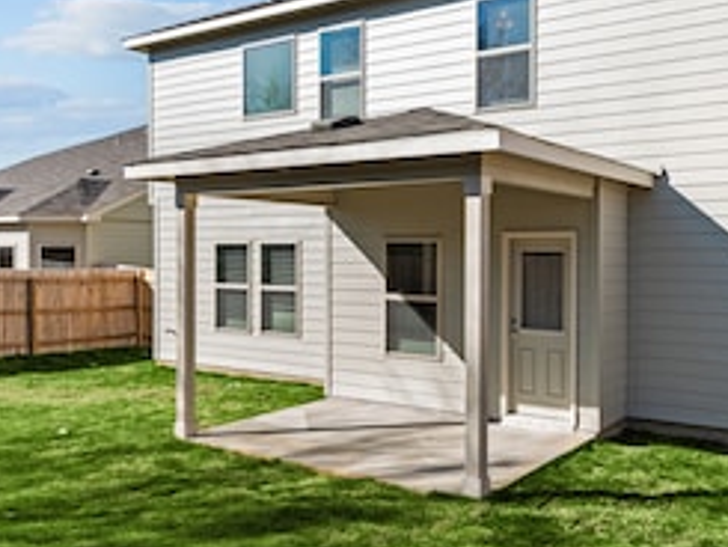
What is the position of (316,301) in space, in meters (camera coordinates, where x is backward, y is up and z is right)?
(-11.81, -0.43, -0.62)

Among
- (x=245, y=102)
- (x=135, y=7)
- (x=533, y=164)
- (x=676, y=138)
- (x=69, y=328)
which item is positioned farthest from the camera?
(x=135, y=7)

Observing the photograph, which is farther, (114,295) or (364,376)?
(114,295)

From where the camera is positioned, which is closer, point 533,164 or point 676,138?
point 533,164

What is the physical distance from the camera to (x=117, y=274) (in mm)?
17524

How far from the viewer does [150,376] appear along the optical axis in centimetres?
1348

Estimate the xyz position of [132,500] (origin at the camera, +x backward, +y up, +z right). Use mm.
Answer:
(-6558, -1829, -1799)

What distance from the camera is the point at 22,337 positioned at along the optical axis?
16.3 m

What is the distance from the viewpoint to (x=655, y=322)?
8391mm

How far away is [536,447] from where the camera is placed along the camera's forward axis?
304 inches

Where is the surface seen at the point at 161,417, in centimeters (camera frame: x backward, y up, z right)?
(-994, -177, -238)

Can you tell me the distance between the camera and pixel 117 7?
28197 mm

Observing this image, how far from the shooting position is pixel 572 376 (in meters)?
8.29

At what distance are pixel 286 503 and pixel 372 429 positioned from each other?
2.63 m

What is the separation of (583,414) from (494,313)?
5.04ft

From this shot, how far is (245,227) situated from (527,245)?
545 centimetres

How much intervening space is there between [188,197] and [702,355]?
578 cm

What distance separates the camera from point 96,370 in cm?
1434

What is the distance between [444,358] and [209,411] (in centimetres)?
307

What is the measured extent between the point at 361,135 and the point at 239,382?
19.6ft

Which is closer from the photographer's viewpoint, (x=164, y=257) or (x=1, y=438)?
(x=1, y=438)

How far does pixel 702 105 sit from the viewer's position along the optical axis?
8057 millimetres

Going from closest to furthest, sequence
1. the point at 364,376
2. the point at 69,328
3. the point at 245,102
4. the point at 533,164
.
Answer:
1. the point at 533,164
2. the point at 364,376
3. the point at 245,102
4. the point at 69,328
